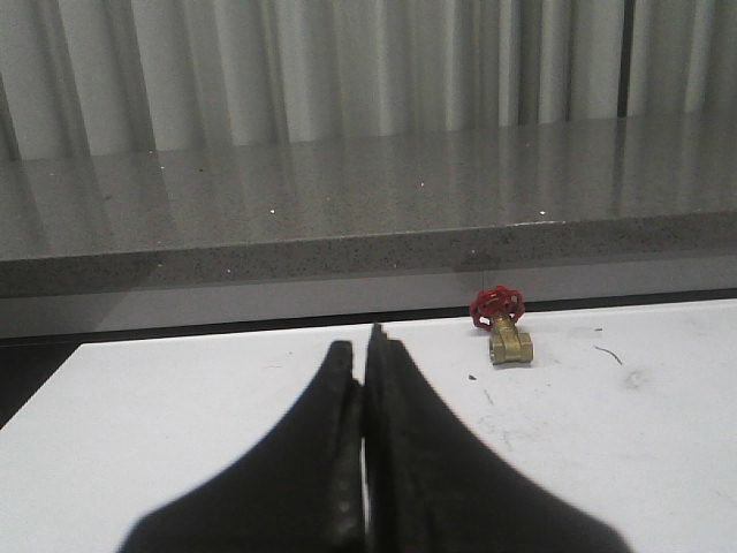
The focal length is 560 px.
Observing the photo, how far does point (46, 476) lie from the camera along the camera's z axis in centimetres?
39.9

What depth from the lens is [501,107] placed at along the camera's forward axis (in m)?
1.124

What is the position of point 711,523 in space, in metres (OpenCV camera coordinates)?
(0.192, 0.153, 0.319)

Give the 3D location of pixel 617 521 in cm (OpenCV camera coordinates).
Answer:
(14.2, 15.5, 32.6)

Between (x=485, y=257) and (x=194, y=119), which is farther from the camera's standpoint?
(x=194, y=119)

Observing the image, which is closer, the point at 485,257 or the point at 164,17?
the point at 485,257

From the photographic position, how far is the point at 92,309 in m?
0.592

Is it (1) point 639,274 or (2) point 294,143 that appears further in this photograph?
(2) point 294,143

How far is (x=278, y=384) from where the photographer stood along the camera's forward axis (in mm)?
490

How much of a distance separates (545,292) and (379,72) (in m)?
0.660

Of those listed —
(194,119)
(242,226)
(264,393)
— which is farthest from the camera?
(194,119)

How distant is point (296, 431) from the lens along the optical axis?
83 millimetres

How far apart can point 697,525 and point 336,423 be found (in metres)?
0.327

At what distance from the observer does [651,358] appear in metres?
0.483

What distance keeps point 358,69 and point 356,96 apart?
5.1 centimetres

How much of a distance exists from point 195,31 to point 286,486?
1179 millimetres

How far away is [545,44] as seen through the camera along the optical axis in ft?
3.573

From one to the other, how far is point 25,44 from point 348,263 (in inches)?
36.51

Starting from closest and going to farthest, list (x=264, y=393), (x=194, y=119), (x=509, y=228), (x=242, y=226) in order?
1. (x=264, y=393)
2. (x=509, y=228)
3. (x=242, y=226)
4. (x=194, y=119)

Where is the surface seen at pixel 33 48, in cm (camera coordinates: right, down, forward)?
(-65.4, -39.4, 110.9)

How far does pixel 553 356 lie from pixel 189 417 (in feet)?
1.019

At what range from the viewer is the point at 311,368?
51.0 centimetres

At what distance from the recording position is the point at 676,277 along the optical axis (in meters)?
0.569
